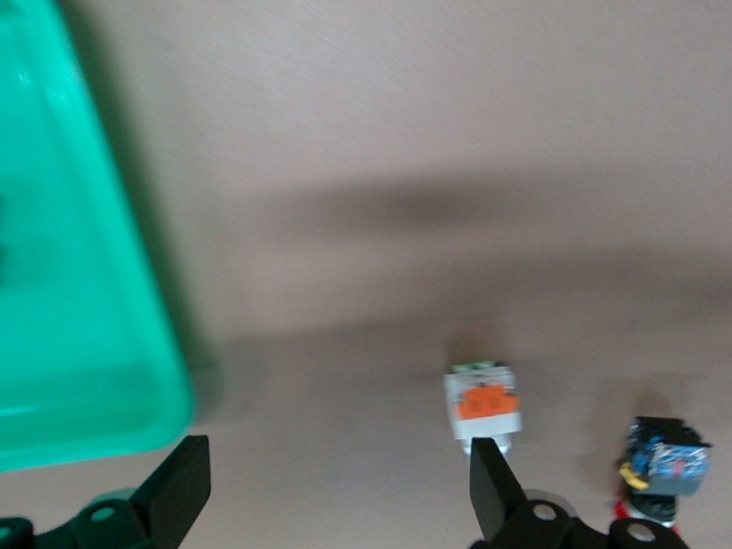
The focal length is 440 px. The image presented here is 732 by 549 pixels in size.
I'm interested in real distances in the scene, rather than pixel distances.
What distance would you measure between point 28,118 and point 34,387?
0.172 meters

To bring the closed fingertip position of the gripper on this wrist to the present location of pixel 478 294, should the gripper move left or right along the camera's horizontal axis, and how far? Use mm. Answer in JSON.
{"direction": "right", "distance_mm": 77}

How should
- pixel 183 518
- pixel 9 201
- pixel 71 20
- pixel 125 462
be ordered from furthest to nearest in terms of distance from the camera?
pixel 125 462 > pixel 9 201 > pixel 71 20 > pixel 183 518

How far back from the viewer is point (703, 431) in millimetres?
313

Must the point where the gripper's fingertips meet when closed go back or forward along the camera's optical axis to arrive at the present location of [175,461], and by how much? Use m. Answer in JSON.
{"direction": "back", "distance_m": 0.035}

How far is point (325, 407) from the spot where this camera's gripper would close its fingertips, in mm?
142

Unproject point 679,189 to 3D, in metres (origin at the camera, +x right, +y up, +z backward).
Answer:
(0.176, 0.051, -0.249)

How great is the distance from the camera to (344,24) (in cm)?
21.6

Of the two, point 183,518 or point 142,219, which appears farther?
point 142,219

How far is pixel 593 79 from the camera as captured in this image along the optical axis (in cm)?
22.7

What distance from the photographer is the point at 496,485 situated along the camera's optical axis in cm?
11.8

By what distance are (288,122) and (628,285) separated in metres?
0.223

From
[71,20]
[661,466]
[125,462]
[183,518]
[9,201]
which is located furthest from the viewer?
[125,462]

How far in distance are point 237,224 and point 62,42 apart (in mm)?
112

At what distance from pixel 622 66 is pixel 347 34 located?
0.463ft

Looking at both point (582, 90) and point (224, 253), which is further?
point (224, 253)

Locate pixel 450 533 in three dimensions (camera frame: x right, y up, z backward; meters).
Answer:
(0.063, -0.200, -0.347)

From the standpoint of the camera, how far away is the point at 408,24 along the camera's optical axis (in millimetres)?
217

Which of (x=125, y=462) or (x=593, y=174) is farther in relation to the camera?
(x=125, y=462)

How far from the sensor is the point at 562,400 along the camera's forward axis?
0.991 feet

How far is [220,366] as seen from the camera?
28.9 cm

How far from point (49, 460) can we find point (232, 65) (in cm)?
26.7

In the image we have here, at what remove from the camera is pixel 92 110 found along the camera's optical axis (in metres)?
0.207

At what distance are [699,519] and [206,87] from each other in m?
0.461

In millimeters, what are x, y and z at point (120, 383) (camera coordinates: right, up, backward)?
(-163, -68, -288)

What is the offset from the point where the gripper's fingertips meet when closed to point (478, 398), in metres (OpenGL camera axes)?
(0.077, -0.011, -0.107)

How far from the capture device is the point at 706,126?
0.236 meters
